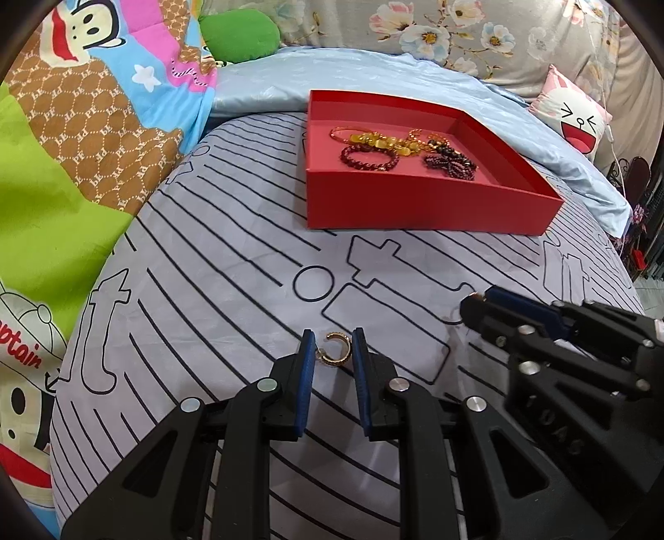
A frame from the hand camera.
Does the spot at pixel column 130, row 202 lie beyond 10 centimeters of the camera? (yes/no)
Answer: yes
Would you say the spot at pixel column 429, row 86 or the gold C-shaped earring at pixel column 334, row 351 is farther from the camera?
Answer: the spot at pixel column 429, row 86
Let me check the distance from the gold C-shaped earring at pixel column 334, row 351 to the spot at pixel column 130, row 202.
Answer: 25.3 centimeters
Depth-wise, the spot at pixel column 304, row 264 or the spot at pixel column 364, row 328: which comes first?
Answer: the spot at pixel column 364, row 328
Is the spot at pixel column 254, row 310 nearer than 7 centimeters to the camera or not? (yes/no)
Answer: no
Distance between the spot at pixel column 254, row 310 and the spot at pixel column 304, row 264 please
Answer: 4.4 centimeters
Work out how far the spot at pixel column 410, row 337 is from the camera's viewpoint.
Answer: 13.6 centimeters
